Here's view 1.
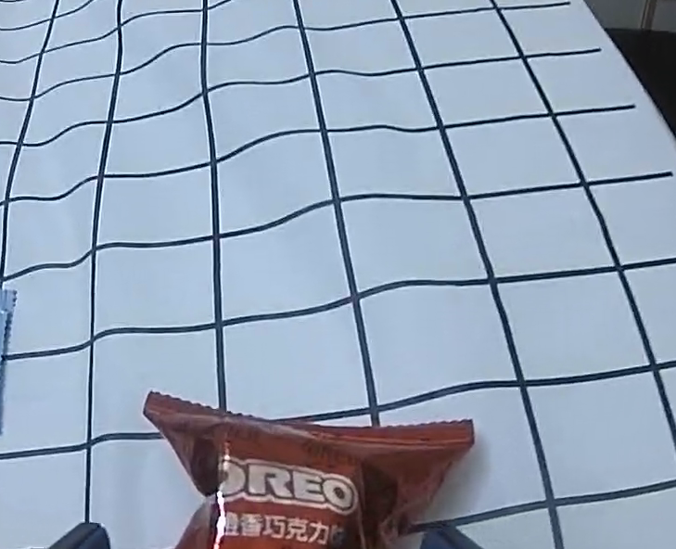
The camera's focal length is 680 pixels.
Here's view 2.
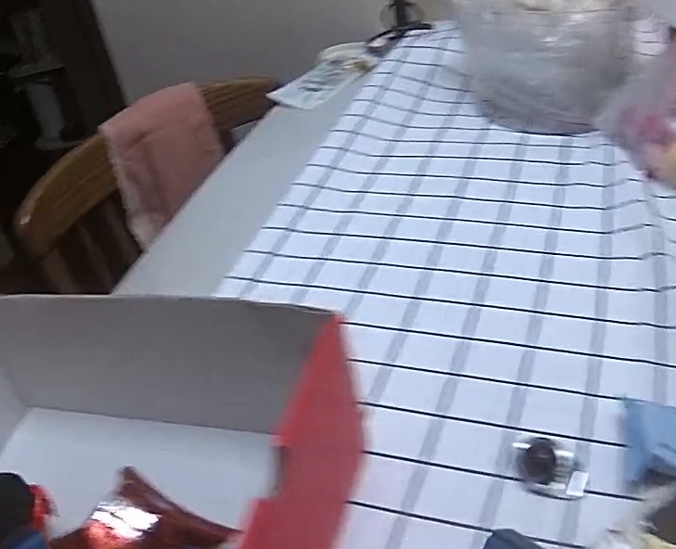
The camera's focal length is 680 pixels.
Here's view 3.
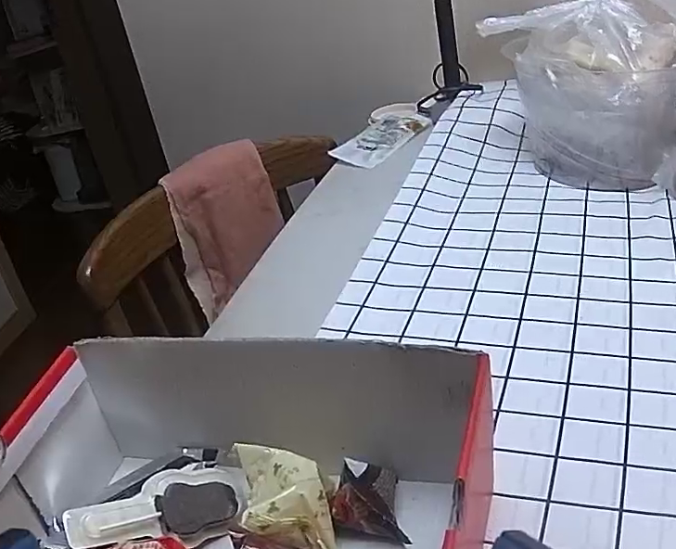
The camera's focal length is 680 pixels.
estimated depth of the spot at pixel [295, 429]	43 centimeters
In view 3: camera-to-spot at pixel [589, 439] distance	44 centimeters
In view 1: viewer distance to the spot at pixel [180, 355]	22 centimeters
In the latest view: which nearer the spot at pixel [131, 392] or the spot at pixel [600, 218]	the spot at pixel [131, 392]
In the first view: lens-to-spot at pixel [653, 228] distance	23 centimeters
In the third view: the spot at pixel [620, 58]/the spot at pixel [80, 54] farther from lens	the spot at pixel [80, 54]
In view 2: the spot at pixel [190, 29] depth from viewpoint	122 centimeters
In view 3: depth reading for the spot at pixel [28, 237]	306 centimeters
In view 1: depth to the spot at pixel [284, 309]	23 centimeters
